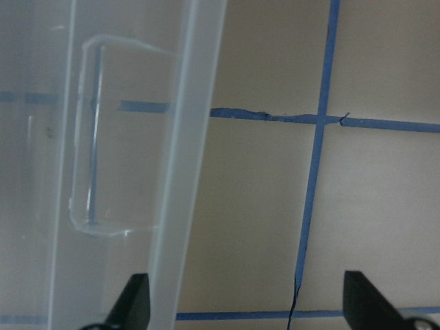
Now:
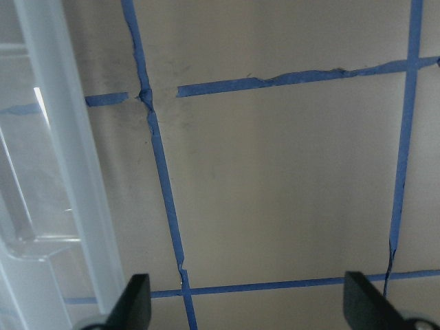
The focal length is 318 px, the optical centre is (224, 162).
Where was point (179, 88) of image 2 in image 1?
[122, 102]
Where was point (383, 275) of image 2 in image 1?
[288, 312]
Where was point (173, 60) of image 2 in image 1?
[122, 76]
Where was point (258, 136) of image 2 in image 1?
[189, 159]
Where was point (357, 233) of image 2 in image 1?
[267, 266]
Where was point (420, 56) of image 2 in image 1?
[327, 114]
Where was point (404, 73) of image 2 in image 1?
[314, 125]
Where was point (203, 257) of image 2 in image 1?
[114, 277]
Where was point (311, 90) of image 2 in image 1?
[239, 126]
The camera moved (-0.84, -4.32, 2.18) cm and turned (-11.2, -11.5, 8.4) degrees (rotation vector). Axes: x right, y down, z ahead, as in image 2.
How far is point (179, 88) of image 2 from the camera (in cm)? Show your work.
Same point in image 1: (122, 102)
Lens distortion: small
Without the rotation = (122, 102) rotated by (11.2, 11.5, -8.4) degrees = (173, 50)
Disparity in y = 50 - 88 = -38 px
Pixels from centre = 50 - 162 = -112 px
Depth = (focal length × move down - pixels from centre × move ahead) / disparity = (318 × (-4.32) - (-112) × 2.18) / (-38) = (-1373.76 - (-244.16)) / (-38) = -1129.6 / (-38) = 29.7 cm
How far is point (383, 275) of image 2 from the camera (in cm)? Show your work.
Same point in image 1: (288, 312)
Lens distortion: small
Without the rotation = (288, 312) rotated by (11.2, 11.5, -8.4) degrees = (369, 234)
Disparity in y = 234 - 275 = -41 px
Pixels from centre = 234 - 162 = 72 px
Depth = (focal length × move down - pixels from centre × move ahead) / disparity = (318 × (-4.32) - 72 × 2.18) / (-41) = (-1373.76 - 156.96) / (-41) = -1530.72 / (-41) = 37.3 cm
